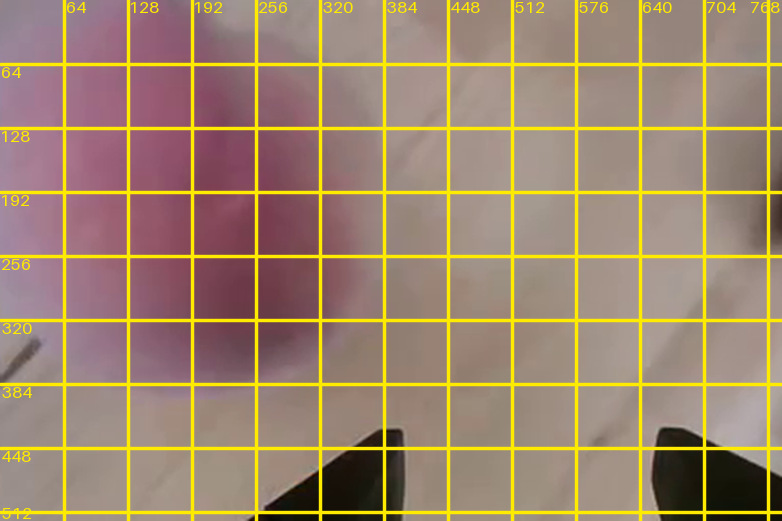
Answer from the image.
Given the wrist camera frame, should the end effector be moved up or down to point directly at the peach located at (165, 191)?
Up

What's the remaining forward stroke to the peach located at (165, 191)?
6.4 cm

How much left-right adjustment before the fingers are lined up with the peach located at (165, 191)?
8.2 cm to the left

